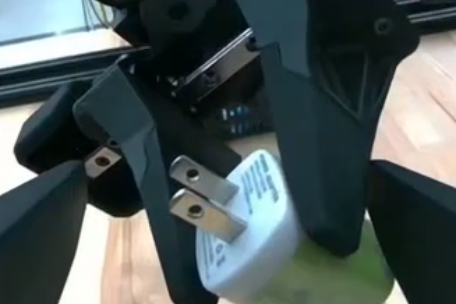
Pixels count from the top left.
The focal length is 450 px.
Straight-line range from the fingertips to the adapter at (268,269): 2.7 centimeters.
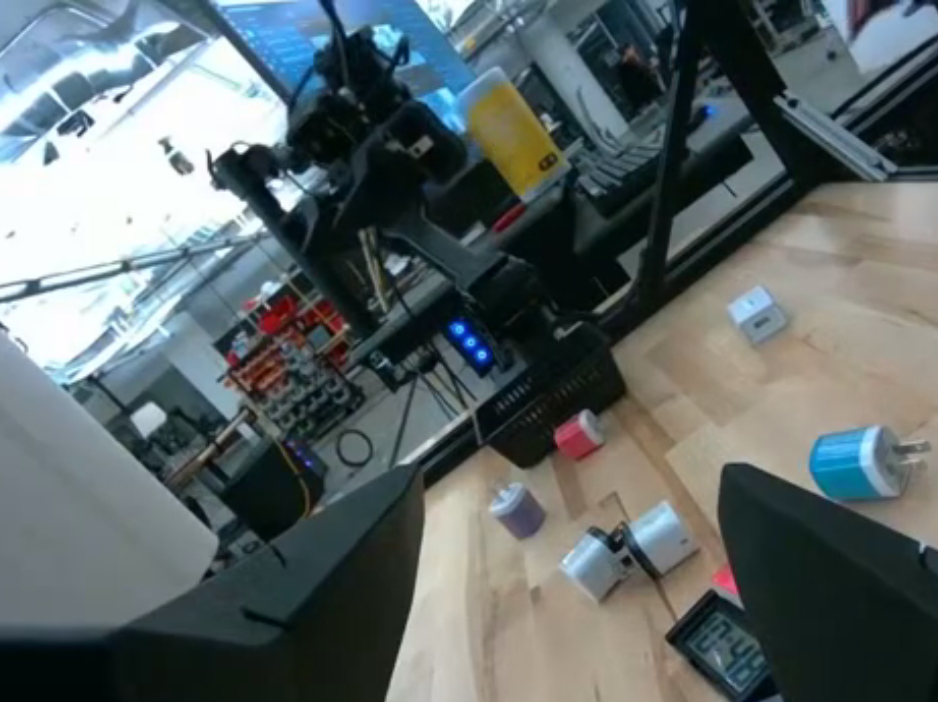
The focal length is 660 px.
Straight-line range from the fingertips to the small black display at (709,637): 23.5 centimeters.
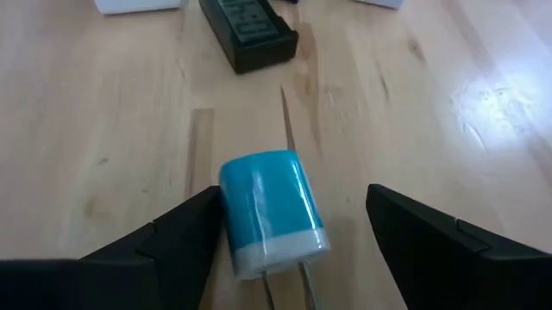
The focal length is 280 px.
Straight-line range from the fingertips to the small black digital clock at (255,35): 8.6 centimeters.
